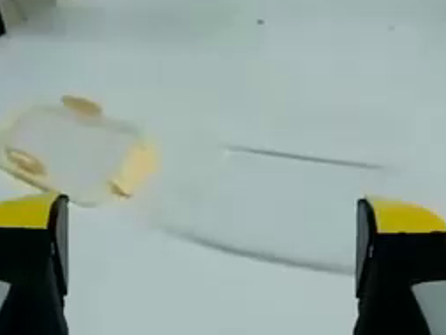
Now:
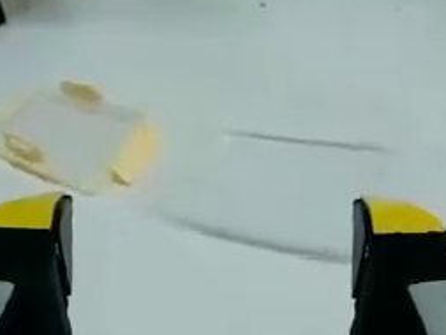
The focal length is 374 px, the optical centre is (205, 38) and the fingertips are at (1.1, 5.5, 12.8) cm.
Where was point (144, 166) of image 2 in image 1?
[143, 178]
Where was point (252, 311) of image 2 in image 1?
[253, 320]
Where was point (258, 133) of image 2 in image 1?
[256, 148]
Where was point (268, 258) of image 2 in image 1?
[269, 269]
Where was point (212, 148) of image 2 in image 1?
[211, 163]
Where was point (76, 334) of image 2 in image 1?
out of view
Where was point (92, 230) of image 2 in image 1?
[91, 239]
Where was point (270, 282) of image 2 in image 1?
[271, 293]
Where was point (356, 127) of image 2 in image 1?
[354, 144]
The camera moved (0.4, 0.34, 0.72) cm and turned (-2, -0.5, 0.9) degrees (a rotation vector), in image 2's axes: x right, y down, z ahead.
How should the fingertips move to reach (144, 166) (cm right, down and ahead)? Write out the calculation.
Same point in image 1: (143, 178)
Lens distortion: too large to triangulate
Depth ≈ 31.2 cm
Right of the camera ≈ -5.4 cm
Down from the camera ≈ 11.3 cm
From the fingertips = (right, down, depth) − fingertips = (-5.4, 11.3, 31.2) − (1.1, 5.5, 12.8) = (-6.5, 5.8, 18.4) cm
Would closing now pinch that exact spot? no
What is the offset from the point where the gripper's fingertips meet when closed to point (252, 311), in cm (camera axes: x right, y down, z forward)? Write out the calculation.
Same point in image 1: (253, 320)
Lens distortion: too large to triangulate
Depth ≈ 18.3 cm
Right of the camera ≈ 2.9 cm
Down from the camera ≈ 16.7 cm
From the fingertips = (right, down, depth) − fingertips = (2.9, 16.7, 18.3) − (1.1, 5.5, 12.8) = (1.8, 11.2, 5.5) cm
Would closing now pinch that exact spot? no
